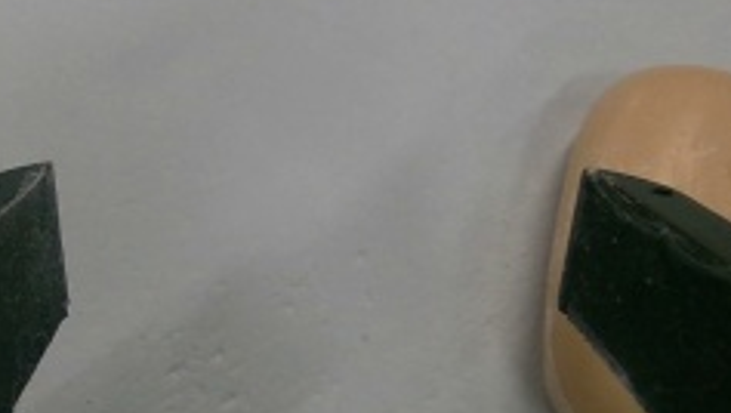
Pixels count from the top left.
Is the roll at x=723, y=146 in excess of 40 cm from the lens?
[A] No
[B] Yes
[A] No
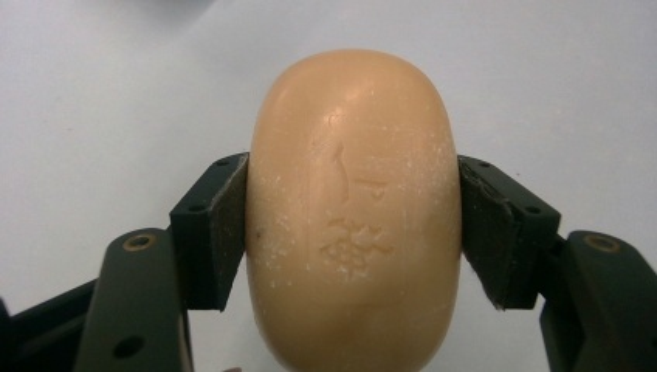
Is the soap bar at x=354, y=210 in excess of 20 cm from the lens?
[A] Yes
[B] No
[B] No
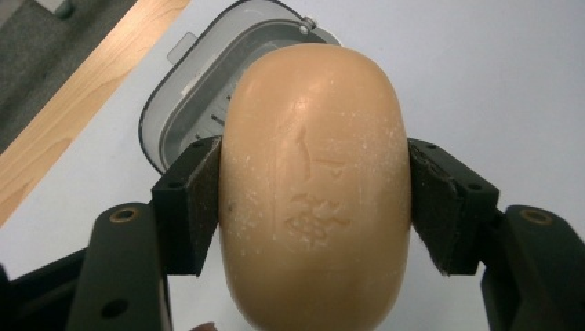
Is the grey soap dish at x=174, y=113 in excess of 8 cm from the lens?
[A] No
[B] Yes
[B] Yes
